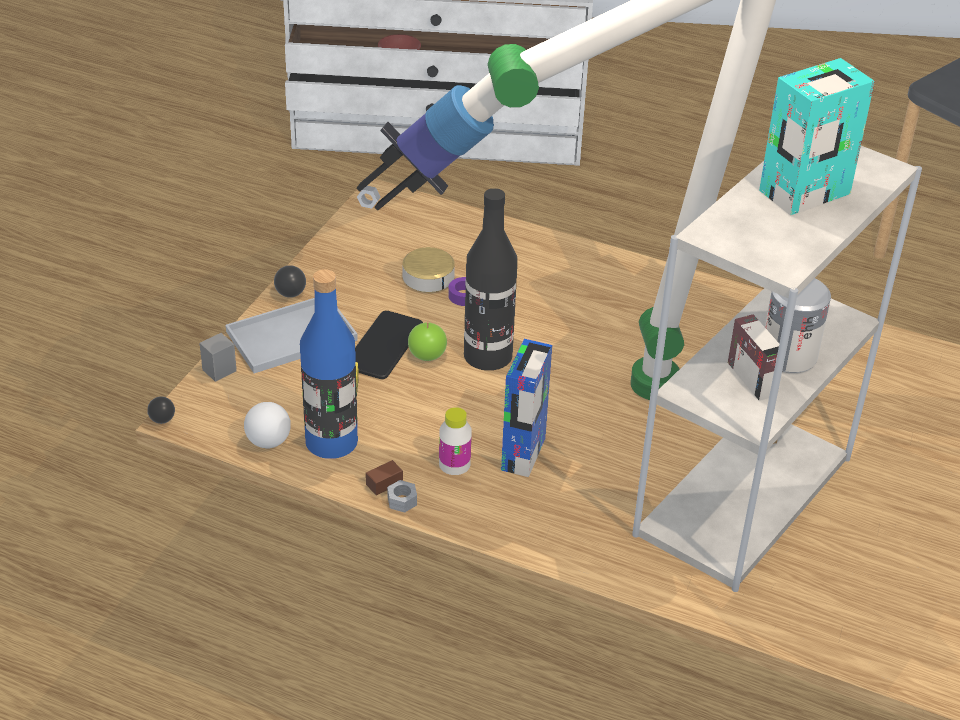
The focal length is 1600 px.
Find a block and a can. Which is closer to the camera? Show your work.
Block: pixel (383, 477), depth ≈ 223.7 cm
Can: pixel (428, 269), depth ≈ 259.0 cm
Compare the depths: 223.7 < 259.0
Closer to the camera: block
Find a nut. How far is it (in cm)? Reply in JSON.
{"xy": [402, 501], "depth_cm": 221.1}
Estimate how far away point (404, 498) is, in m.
2.215
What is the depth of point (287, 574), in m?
3.027
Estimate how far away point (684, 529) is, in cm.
219.3
